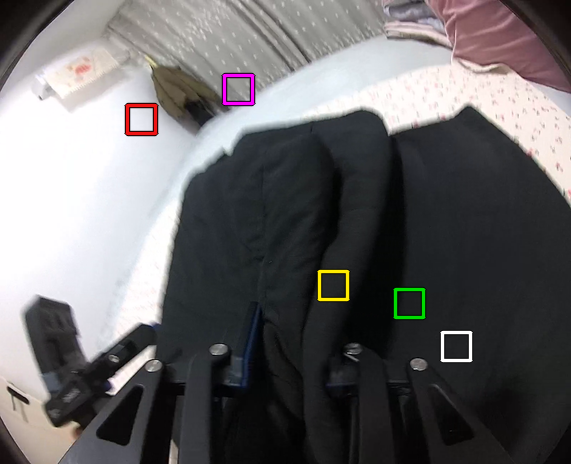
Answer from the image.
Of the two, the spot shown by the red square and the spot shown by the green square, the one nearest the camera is the spot shown by the green square.
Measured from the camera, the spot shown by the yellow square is 10.5 cm away.
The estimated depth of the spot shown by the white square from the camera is 9.0 cm.
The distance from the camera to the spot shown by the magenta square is 178.8 cm.
